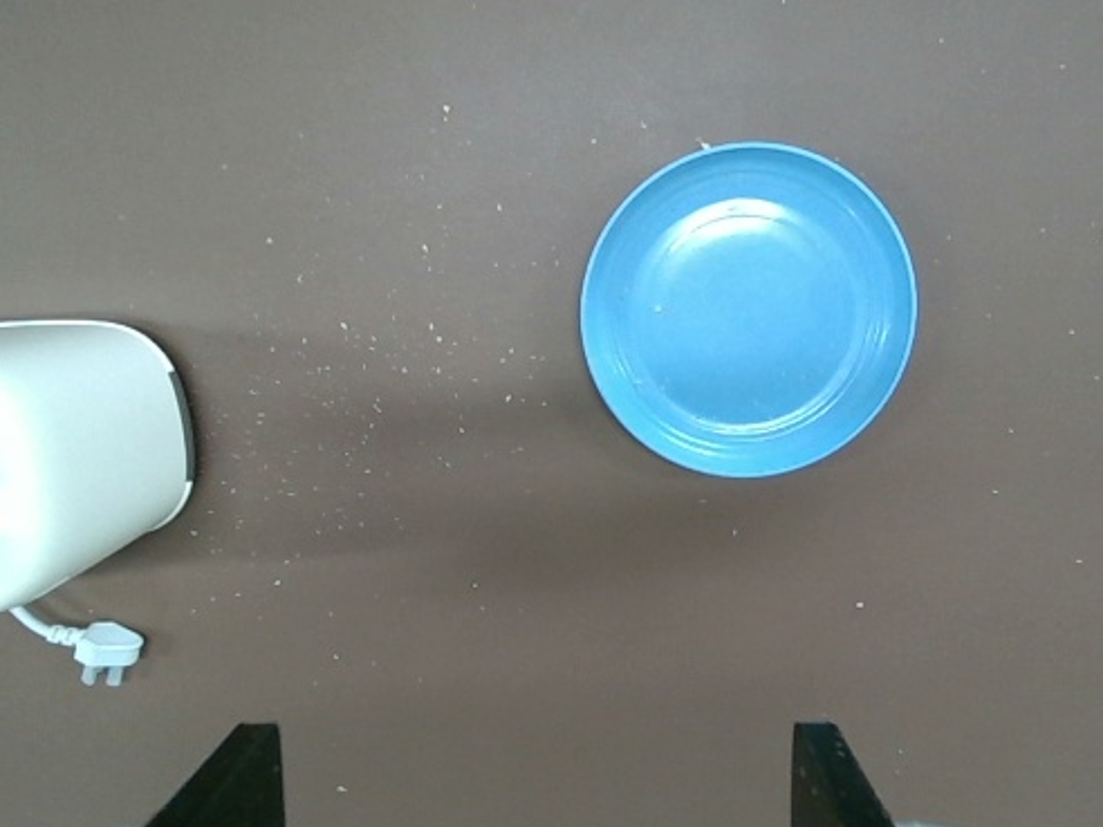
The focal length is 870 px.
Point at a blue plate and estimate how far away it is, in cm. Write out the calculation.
Location: (749, 287)
Endpoints: (581, 310), (915, 310)
Span in pixels = 915 - 581 = 334 px
Physical span ~ 19.8 cm
Depth = focal length * physical span / span in pixels = 870 * 19.8 / 334 = 51.6 cm
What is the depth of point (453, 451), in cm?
55.7
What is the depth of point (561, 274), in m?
0.53
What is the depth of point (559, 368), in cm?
54.6
